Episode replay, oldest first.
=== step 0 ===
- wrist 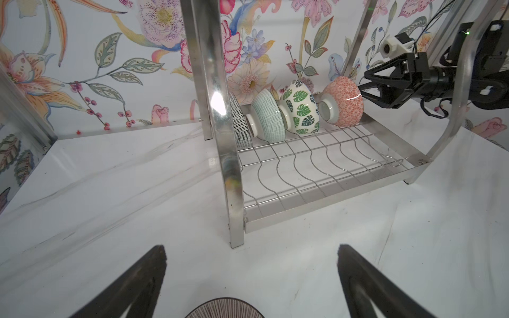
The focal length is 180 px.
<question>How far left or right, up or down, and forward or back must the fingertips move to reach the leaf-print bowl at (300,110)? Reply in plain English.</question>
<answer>0.102 meters to the right, 0.001 meters up and 0.295 meters forward, relative to the hand.</answer>
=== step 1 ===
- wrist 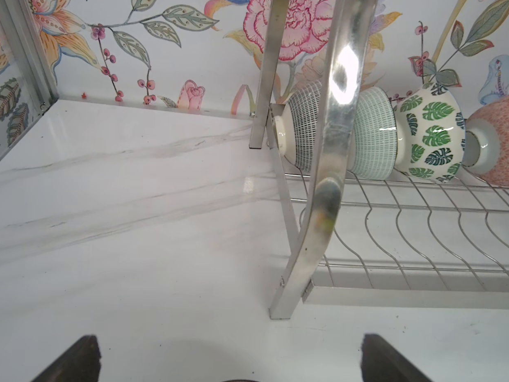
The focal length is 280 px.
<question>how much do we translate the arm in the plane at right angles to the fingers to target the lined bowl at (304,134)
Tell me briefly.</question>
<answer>About 0.087 meters to the right and 0.003 meters up.</answer>
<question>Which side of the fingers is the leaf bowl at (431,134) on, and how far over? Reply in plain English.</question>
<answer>Roughly 0.235 meters to the right for the leaf bowl at (431,134).</answer>
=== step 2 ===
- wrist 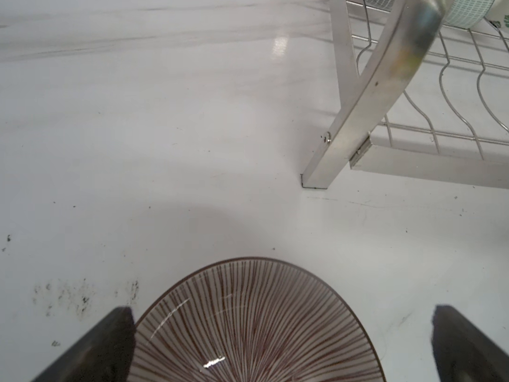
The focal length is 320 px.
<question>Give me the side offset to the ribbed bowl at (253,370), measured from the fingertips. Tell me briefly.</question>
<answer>0.015 meters to the left, more or less.</answer>
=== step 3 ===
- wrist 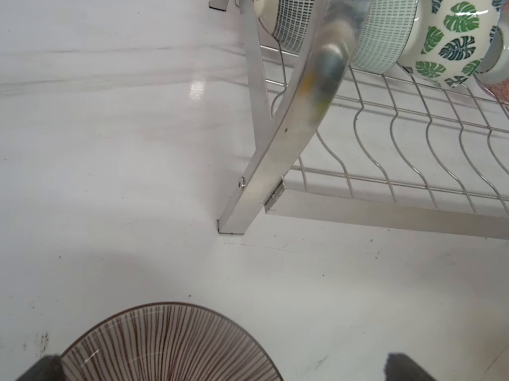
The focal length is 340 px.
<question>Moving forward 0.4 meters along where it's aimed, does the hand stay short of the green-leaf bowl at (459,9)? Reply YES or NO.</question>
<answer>NO.</answer>
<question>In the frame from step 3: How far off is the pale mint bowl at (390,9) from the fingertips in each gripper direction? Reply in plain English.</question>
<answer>0.139 meters to the right, 0.085 meters up and 0.241 meters forward to reach the pale mint bowl at (390,9).</answer>
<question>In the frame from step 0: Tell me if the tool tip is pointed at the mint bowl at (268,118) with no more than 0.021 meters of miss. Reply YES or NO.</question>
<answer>NO.</answer>
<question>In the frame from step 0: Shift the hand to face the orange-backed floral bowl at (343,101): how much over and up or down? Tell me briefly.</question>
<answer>Shift 0.204 meters to the right and 0.009 meters up.</answer>
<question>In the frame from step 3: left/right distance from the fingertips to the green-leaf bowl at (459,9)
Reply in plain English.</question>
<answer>0.204 meters to the right to line up with the green-leaf bowl at (459,9).</answer>
